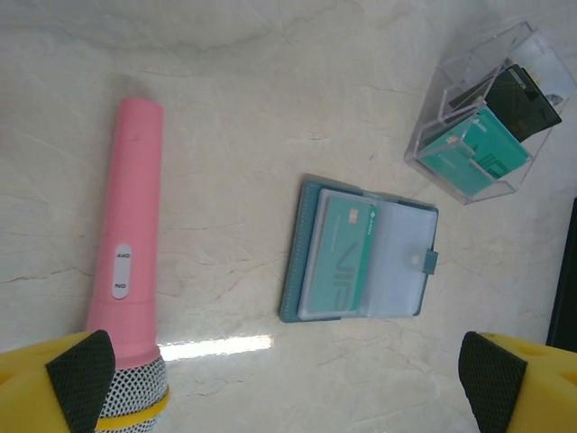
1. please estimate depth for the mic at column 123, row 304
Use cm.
16.9 cm
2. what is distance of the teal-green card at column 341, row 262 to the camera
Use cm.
26.8 cm
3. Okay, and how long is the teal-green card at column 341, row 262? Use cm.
8.8 cm
